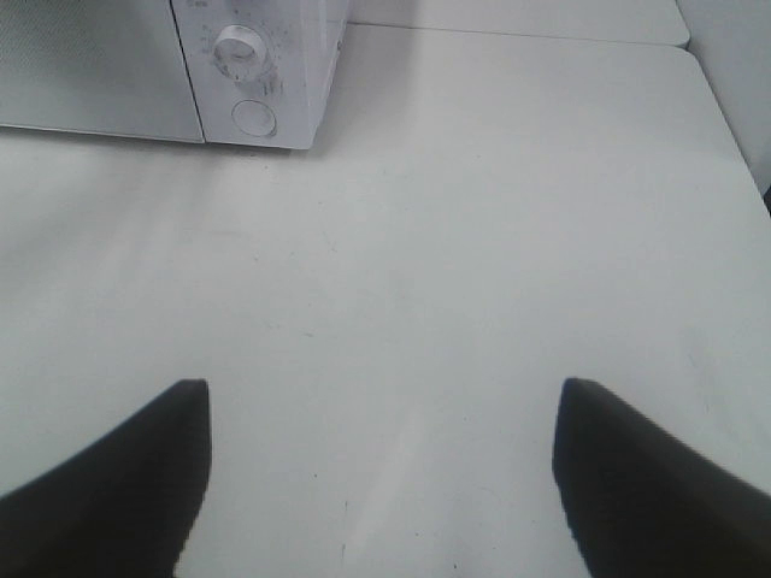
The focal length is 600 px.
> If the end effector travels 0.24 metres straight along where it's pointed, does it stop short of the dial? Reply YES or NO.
YES
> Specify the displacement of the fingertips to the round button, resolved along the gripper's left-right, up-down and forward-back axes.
left: 0.103 metres, then up: 0.009 metres, then forward: 0.409 metres
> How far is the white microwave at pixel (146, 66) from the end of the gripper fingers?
roughly 0.438 metres
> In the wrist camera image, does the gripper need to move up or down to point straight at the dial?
up
